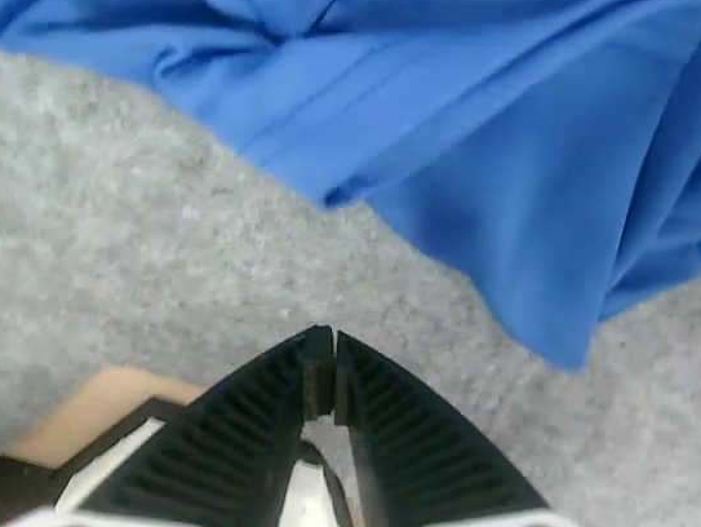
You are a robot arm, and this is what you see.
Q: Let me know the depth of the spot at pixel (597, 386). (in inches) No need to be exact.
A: about 8 inches
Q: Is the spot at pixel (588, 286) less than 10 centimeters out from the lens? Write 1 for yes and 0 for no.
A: 0
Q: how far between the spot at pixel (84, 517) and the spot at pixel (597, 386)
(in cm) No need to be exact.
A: about 16 centimeters
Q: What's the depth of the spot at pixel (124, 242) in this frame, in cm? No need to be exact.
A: about 18 centimeters
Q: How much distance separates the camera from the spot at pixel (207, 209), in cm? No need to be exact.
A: about 17 centimeters
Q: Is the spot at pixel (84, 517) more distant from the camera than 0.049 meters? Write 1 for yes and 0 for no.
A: 1
